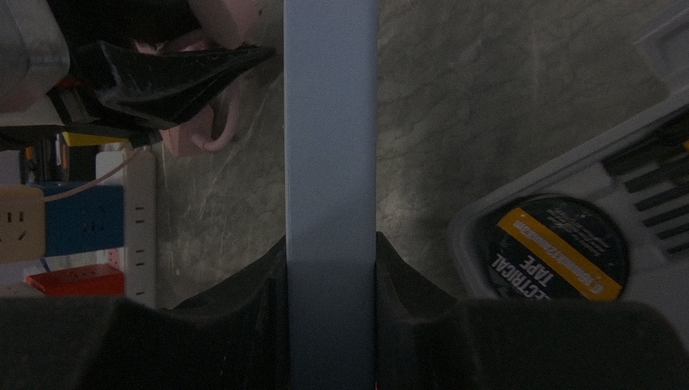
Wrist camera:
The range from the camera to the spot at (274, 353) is 84 mm.
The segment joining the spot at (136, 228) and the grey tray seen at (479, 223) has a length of 328 mm.
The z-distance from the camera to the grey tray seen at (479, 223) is 136 mm.
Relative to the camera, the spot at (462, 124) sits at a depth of 157 mm.
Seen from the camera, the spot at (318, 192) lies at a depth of 102 mm.
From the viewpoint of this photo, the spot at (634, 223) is 111 mm away.
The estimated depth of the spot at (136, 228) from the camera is 338 mm.
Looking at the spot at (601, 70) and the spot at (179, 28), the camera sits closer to the spot at (601, 70).
